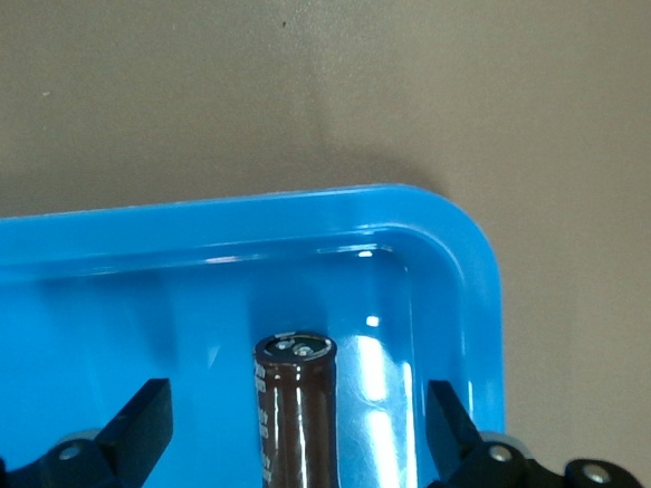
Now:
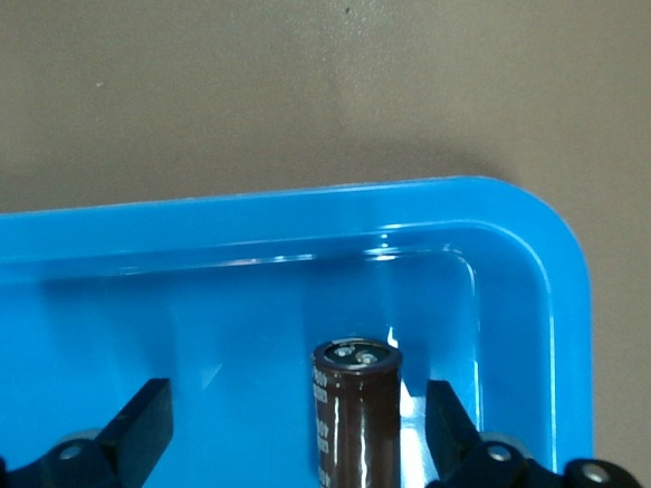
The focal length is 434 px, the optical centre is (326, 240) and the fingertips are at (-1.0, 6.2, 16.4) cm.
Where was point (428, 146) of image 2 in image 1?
[362, 153]
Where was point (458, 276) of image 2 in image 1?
[391, 273]
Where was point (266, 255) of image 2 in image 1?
[216, 256]
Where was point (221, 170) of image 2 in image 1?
[169, 176]
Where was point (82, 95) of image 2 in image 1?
[29, 104]
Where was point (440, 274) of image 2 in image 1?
[375, 271]
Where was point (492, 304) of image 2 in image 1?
[422, 299]
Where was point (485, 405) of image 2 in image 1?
[418, 392]
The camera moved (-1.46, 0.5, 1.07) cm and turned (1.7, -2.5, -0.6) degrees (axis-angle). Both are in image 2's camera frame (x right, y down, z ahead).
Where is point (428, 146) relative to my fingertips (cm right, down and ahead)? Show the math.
Same point in image 1: (362, 153)
Lens distortion: small
Without the rotation = (362, 153) rotated by (-1.7, 2.5, 0.6) degrees = (382, 166)
Shift in x = 382 - 428 = -46 px
Pixels from centre = 382 - 326 = 56 px
Depth = (focal length * move right - pixels from centre * move ahead) / shift = (434 * (-1.46) - 56 * 1.07) / (-46) = (-633.64 - 59.92) / (-46) = -693.56 / (-46) = 15.1 cm
Right of the camera = (x - centre x) * depth / focal length = (428 - 326) * 15.1 / 434 = 3.5 cm
Down from the camera = (y - centre y) * depth / focal length = (146 - 240) * 15.1 / 434 = -3.3 cm
Offset = (right, down, depth) - fingertips = (3.5, -3.3, 15.1) - (-1.0, 6.2, 16.4) = (4.5, -9.5, -1.3) cm
Between the fingers? no
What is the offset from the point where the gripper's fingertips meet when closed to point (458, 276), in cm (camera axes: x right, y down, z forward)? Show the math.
Same point in image 1: (391, 273)
Lens distortion: small
Without the rotation = (391, 273) rotated by (-1.7, 2.5, 0.6) degrees = (410, 287)
Shift in x = 410 - 458 = -48 px
Pixels from centre = 410 - 326 = 84 px
Depth = (focal length * move right - pixels from centre * move ahead) / shift = (434 * (-1.46) - 84 * 1.07) / (-48) = (-633.64 - 89.88) / (-48) = -723.52 / (-48) = 15.1 cm
Right of the camera = (x - centre x) * depth / focal length = (458 - 326) * 15.1 / 434 = 4.6 cm
Down from the camera = (y - centre y) * depth / focal length = (276 - 240) * 15.1 / 434 = 1.3 cm
Offset = (right, down, depth) - fingertips = (4.6, 1.3, 15.1) - (-1.0, 6.2, 16.4) = (5.6, -4.9, -1.3) cm
Between the fingers? no
